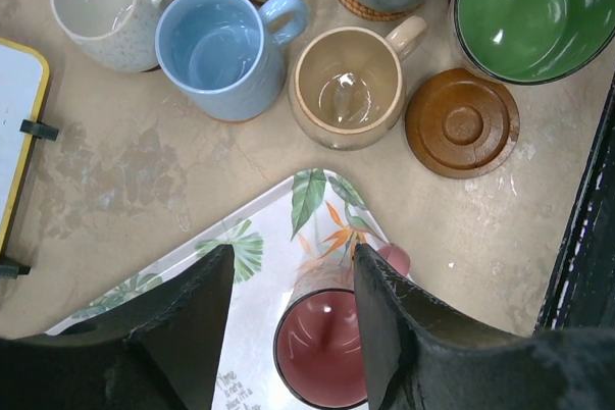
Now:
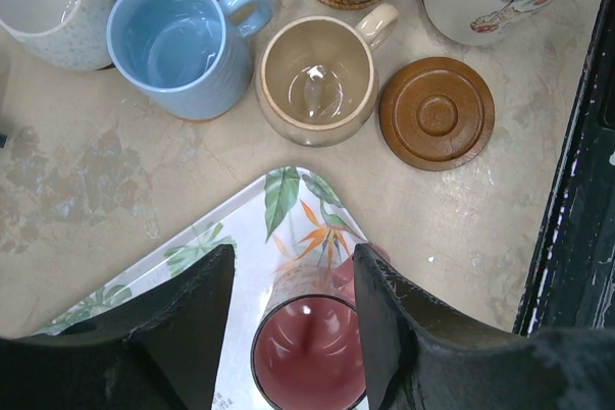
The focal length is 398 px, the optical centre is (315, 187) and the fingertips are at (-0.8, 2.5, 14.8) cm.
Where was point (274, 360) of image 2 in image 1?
[294, 353]
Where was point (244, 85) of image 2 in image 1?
[277, 89]
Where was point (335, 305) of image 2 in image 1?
[353, 304]
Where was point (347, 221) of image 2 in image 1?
[370, 224]
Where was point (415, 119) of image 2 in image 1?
[440, 128]
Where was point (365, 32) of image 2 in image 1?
[395, 42]
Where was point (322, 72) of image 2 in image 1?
[352, 80]
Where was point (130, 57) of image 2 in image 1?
[174, 60]
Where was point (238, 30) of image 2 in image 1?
[274, 37]
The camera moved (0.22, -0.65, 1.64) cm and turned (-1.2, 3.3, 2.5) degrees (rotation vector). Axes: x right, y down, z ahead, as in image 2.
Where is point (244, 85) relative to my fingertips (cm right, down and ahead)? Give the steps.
Match in image 1: (277, 89)
Lens distortion: small
With the camera's turn undone = (277, 89) rotated by (1.2, -3.3, -2.5) degrees = (249, 82)
Shift in x = 249 − 244 = 5 px, too small to triangulate
Depth ≈ 36.8 cm
Right of the camera = (x − centre x) × depth ÷ focal length = (244 − 315) × 36.8 ÷ 398 = -6.6 cm
Down from the camera = (y − centre y) × depth ÷ focal length = (85 − 187) × 36.8 ÷ 398 = -9.4 cm
Offset = (right, down, depth) − fingertips = (-6.6, -9.4, 36.8) − (-0.8, 2.5, 14.8) = (-5.8, -11.9, 22.0) cm
Between the fingers? no
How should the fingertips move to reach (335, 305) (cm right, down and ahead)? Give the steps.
Match in image 1: (353, 304)
Lens distortion: small
With the camera's turn undone = (353, 304) rotated by (1.2, -3.3, -2.5) degrees = (335, 293)
Shift in y = 293 − 305 = -12 px
Pixels from centre = 293 − 187 = 106 px
Depth = (focal length × move down − pixels from centre × move ahead) ÷ shift = (398 × (-0.65) − 106 × 1.64) ÷ (-12) = (-258.7 − 173.84) ÷ (-12) = -432.54 ÷ (-12) = 36.0 cm
Right of the camera = (x − centre x) × depth ÷ focal length = (335 − 315) × 36.0 ÷ 398 = 1.8 cm
Down from the camera = (y − centre y) × depth ÷ focal length = (305 − 187) × 36.0 ÷ 398 = 10.7 cm
Offset = (right, down, depth) − fingertips = (1.8, 10.7, 36.0) − (-0.8, 2.5, 14.8) = (2.6, 8.2, 21.2) cm
Between the fingers? no
